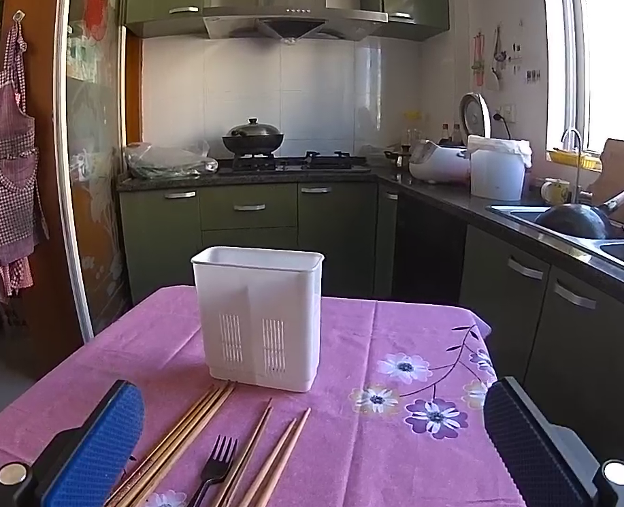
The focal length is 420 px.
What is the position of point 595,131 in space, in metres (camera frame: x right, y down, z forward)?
(1.148, -0.505, 1.366)

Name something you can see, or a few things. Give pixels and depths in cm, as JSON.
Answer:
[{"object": "black fork", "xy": [196, 501], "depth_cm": 31.1}, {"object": "white holder", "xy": [258, 317], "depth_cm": 45.8}, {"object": "purple tablecloth", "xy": [380, 501], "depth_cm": 31.7}]

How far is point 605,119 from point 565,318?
1.058m

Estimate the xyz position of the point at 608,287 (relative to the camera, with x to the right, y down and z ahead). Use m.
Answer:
(0.548, 0.057, 0.632)

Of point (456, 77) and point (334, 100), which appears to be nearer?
point (456, 77)

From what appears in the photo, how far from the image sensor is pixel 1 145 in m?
1.136

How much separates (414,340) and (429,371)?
0.086 metres

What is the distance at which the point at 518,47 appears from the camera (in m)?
1.584

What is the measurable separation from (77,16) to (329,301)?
1.504 m

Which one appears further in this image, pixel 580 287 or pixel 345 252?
pixel 345 252

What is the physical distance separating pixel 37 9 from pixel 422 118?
85.09 inches

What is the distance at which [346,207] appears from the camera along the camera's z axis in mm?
2057

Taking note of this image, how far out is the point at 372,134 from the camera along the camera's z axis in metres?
2.521

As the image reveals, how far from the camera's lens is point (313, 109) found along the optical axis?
95.52 inches

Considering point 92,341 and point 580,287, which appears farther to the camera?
point 580,287

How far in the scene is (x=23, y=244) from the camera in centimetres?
126.4

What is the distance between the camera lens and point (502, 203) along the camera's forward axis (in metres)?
1.311

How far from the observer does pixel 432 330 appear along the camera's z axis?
629 mm
